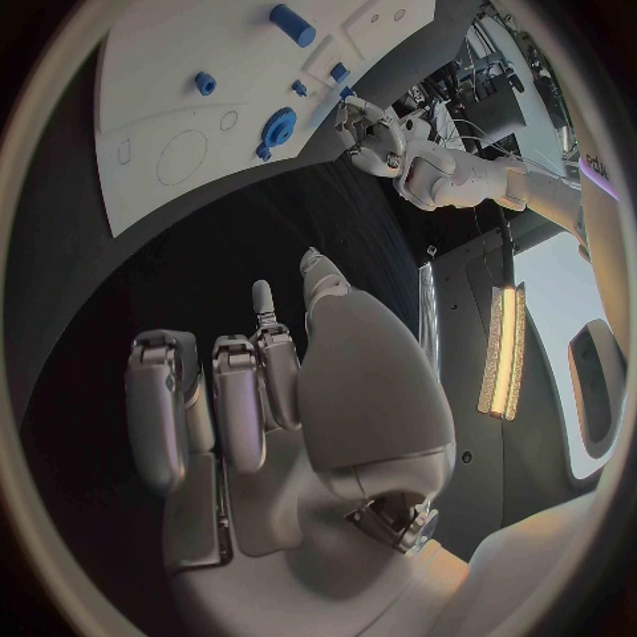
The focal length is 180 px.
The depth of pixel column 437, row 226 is 238.9 cm.
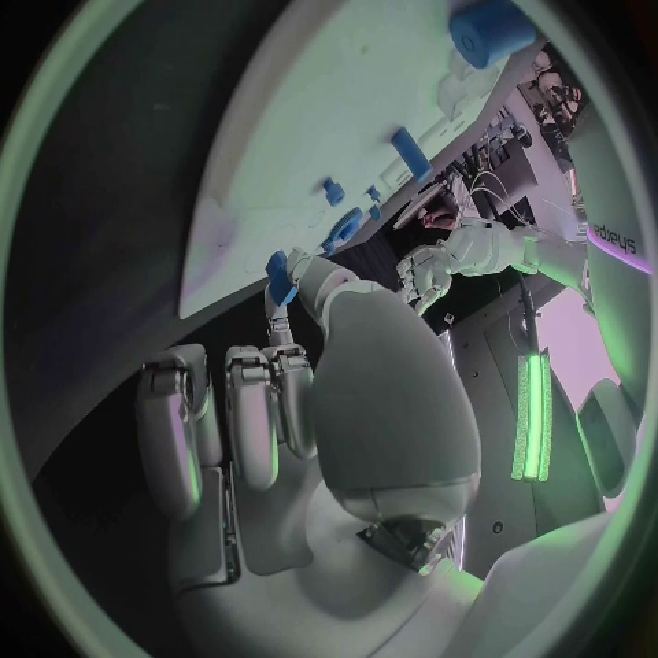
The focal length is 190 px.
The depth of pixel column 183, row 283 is 11.3 cm.
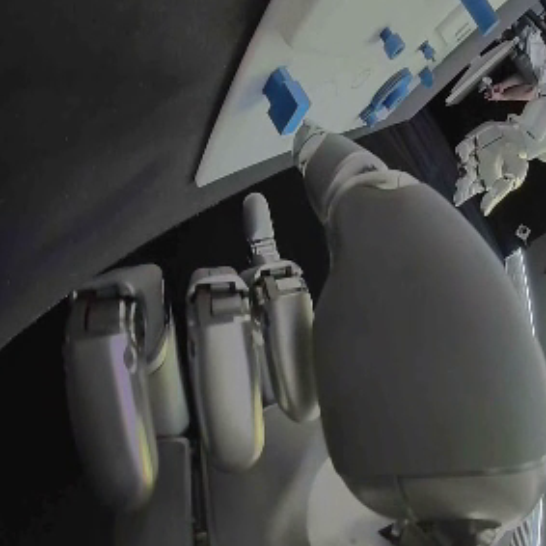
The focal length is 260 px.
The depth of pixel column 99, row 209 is 13.8 cm.
